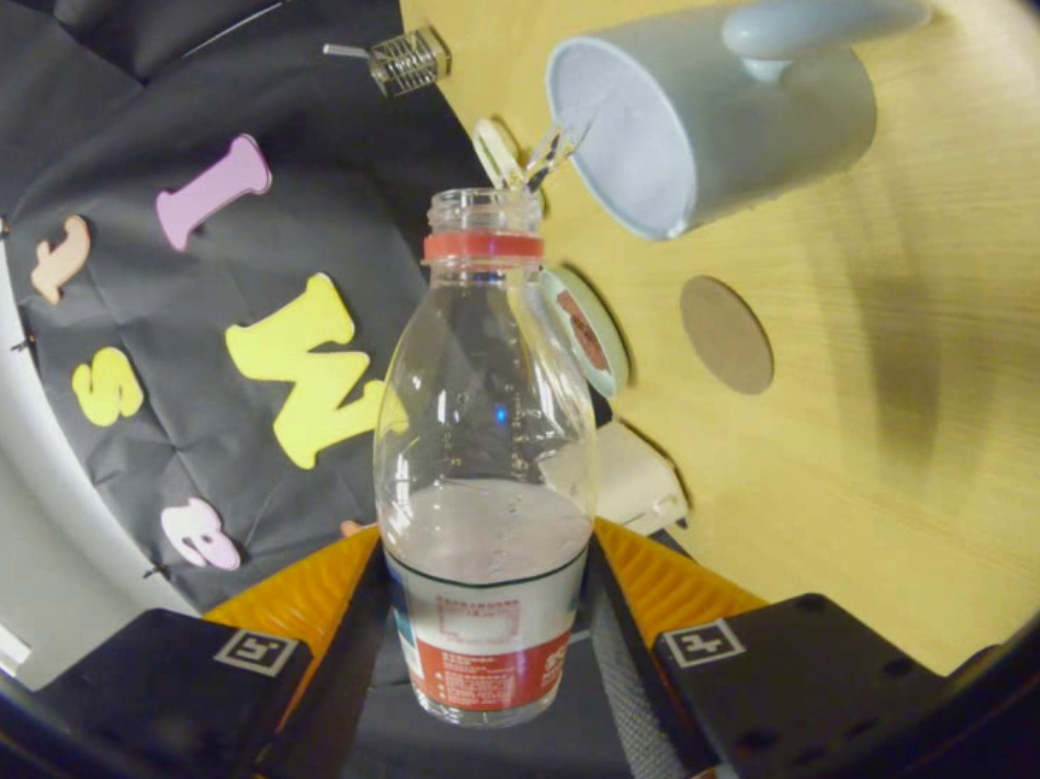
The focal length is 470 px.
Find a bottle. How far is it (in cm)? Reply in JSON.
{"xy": [487, 483], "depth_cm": 10.1}
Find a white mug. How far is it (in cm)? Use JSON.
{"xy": [714, 97], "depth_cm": 8.8}
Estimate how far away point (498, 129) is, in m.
0.562
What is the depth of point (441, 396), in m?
0.104
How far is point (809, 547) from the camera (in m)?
0.317
